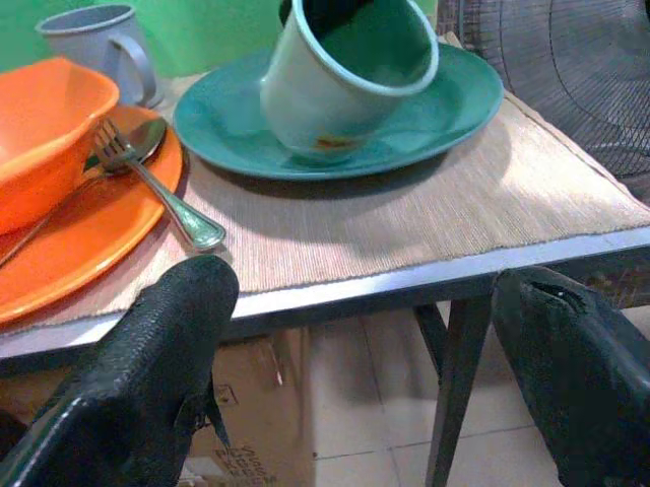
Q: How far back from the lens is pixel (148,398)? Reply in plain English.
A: Pixel (148,398) appears at a camera distance of 6.0 cm.
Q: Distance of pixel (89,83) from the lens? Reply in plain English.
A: Relative to the camera, pixel (89,83) sits at a depth of 27.6 cm.
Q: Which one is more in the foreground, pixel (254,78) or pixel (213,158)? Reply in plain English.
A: Comparing pixel (254,78) and pixel (213,158), the smaller distance from the camera belongs to pixel (213,158).
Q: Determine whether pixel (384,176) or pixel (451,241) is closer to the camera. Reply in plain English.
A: Between pixel (384,176) and pixel (451,241), the one closer to the camera is pixel (451,241).
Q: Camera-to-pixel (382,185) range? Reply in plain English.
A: From the viewpoint of this photo, pixel (382,185) is 24.8 cm away.
